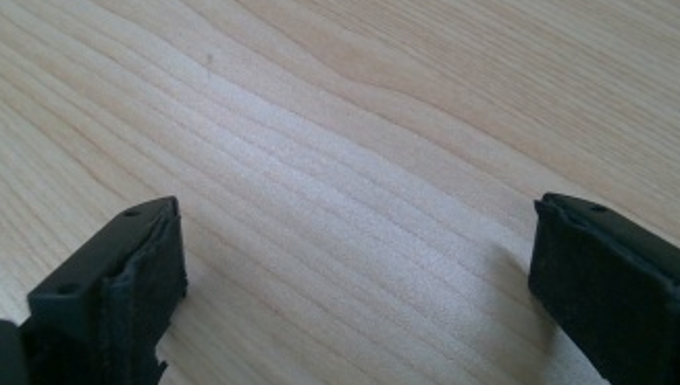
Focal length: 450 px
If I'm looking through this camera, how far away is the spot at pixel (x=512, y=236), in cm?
11.4

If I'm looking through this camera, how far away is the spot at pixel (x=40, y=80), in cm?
12.9

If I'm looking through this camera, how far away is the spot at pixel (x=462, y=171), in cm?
12.1

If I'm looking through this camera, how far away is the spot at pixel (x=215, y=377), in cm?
9.5

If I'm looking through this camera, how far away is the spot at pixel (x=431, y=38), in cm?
14.3

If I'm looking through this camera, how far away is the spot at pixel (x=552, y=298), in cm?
9.0

